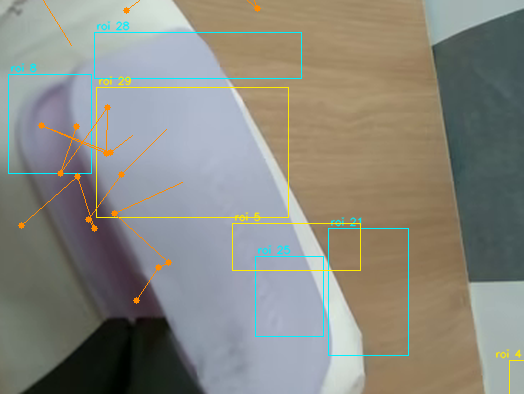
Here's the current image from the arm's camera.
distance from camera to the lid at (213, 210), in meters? 0.134
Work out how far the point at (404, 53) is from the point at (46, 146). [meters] 0.289
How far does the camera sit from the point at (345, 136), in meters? 0.309
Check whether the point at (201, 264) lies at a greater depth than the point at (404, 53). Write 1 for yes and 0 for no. 0
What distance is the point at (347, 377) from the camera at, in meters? 0.186
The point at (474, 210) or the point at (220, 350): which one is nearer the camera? point at (220, 350)
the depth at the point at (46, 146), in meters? 0.108
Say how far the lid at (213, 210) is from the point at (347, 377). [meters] 0.086
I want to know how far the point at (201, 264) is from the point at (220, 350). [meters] 0.020
